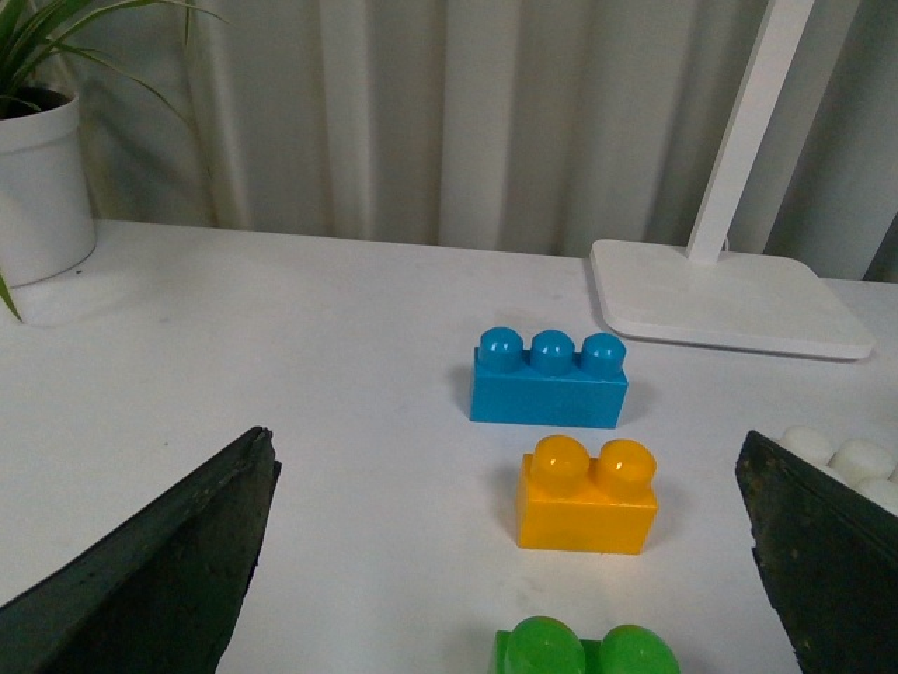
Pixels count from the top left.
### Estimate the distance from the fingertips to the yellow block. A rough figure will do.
Approx. 8 in

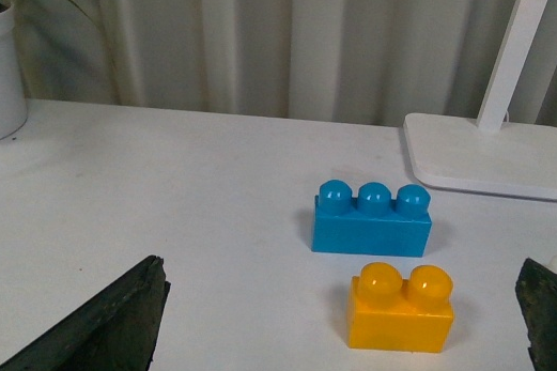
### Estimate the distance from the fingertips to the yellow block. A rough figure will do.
Approx. 8 in

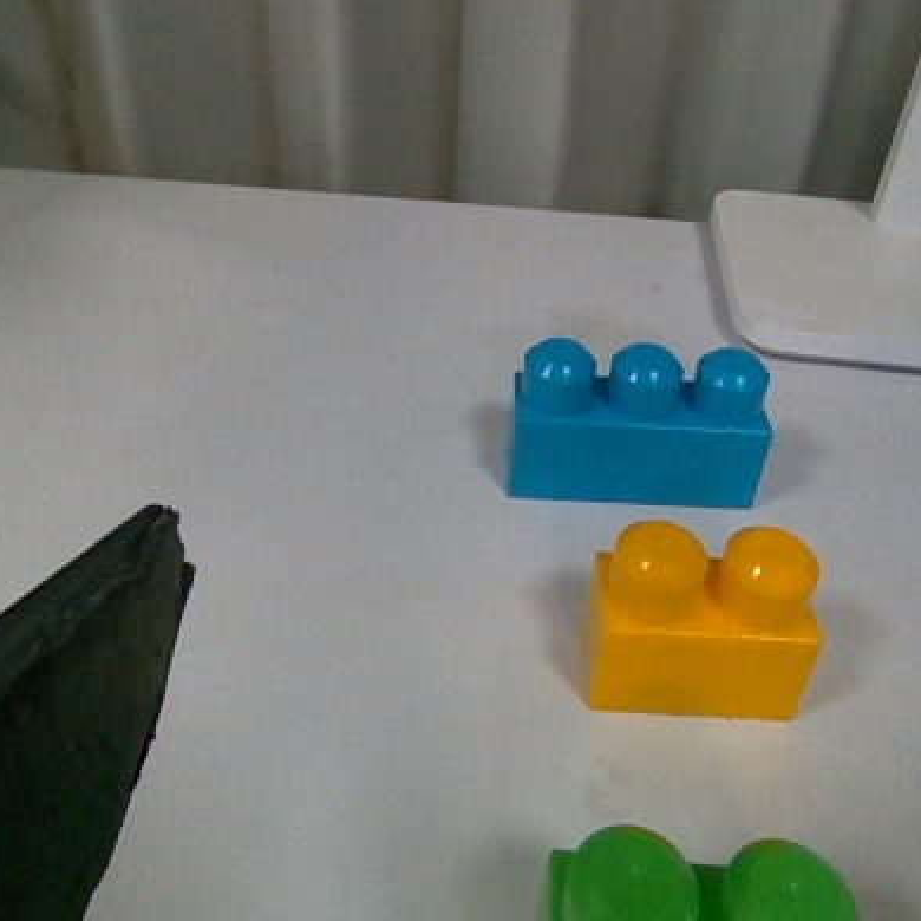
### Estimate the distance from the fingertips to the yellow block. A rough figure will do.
Approx. 8 in

